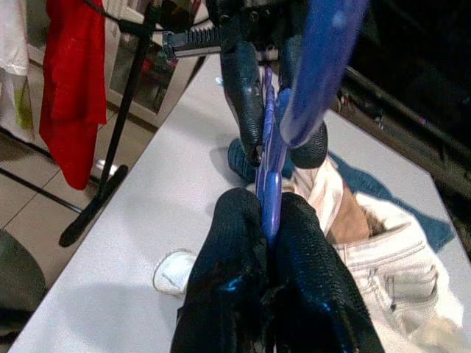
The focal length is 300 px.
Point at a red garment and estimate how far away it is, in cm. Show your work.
Position in the image: (73, 87)
Endpoints: (42, 93), (105, 96)
Size in pixels = √((105 − 42)² + (96 − 93)²) = 63 px
Physical size ≈ 15.3 cm
Distance = focal length × physical size / size in pixels = 300 × 15.3 / 63 = 72.9 cm
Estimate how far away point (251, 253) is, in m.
0.063
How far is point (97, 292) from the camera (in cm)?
26.9
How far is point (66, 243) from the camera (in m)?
0.886
